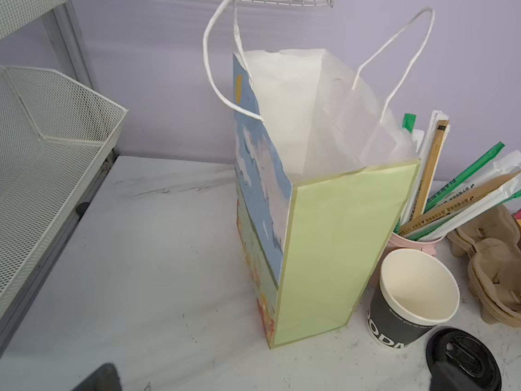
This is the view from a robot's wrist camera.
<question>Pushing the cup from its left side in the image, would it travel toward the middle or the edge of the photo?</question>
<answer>the edge</answer>
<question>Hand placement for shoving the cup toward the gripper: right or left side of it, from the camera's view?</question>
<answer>right</answer>
